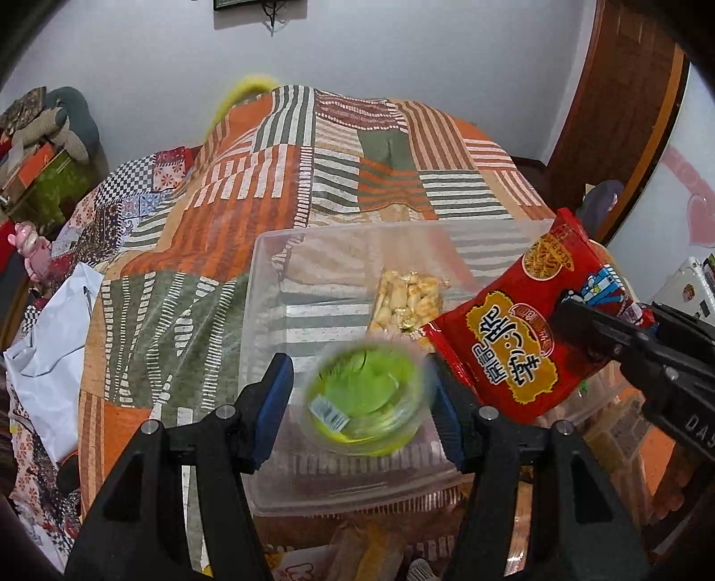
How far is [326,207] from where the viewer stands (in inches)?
14.31

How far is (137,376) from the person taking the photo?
0.154 m

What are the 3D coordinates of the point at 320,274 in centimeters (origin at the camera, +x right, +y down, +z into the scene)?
(-3.1, -1.2, 22.1)

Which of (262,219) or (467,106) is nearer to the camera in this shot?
(262,219)

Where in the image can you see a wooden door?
(625, 111)

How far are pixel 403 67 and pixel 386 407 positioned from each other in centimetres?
153.6

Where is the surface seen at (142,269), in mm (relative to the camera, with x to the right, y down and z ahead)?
(-202, -18, 199)

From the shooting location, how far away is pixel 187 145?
1.067m

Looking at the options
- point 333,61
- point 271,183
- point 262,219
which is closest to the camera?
point 262,219

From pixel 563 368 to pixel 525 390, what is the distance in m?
0.024

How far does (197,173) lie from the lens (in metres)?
0.466

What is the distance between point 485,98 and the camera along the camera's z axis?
1.266 meters

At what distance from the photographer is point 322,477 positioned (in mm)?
136

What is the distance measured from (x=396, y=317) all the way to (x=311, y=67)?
4.411 ft

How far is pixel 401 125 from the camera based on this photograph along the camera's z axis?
48.3 cm

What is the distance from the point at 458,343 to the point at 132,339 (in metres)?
0.254

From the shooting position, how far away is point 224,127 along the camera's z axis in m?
0.496

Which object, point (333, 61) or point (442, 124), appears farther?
point (333, 61)
